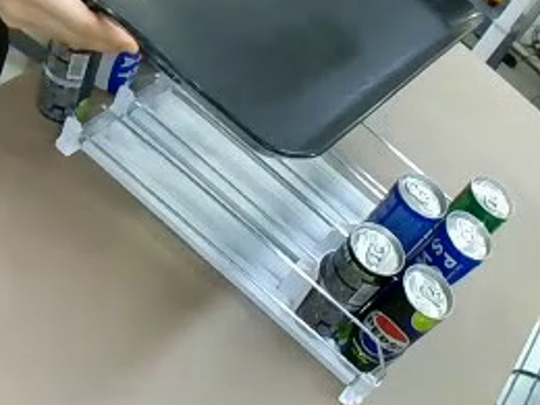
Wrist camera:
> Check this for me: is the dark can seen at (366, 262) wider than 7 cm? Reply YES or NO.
NO
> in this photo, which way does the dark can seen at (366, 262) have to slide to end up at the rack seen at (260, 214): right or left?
Left
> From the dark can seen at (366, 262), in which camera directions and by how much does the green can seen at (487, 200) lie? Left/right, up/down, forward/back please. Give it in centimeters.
Right by 13.6 cm / up by 6.4 cm / forward by 7.4 cm
